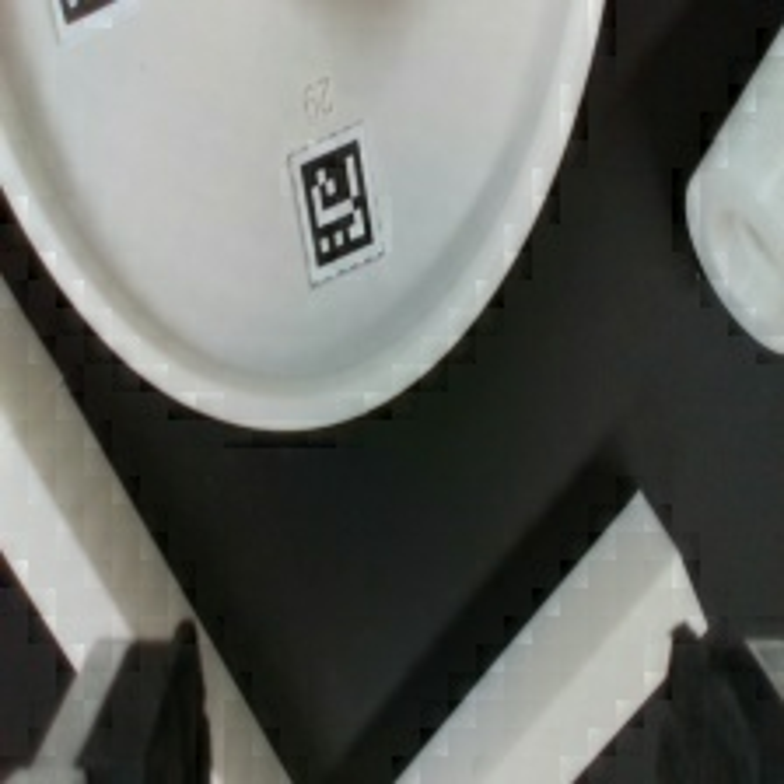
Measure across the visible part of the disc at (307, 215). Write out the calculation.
Real size: about 16.3 cm
Edges: (19, 215), (533, 215)
Size in the image = 533 - 19 = 514 px
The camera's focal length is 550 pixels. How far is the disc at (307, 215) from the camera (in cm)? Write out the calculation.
Distance = focal length * real size / size in the image = 550 * 16.3 / 514 = 17.4 cm
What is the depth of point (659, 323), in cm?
20.0
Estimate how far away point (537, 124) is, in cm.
18.2
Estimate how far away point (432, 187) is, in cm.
18.4
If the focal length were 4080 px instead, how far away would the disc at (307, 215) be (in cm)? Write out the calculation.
Distance = focal length * real size / size in the image = 4080 * 16.3 / 514 = 129.4 cm
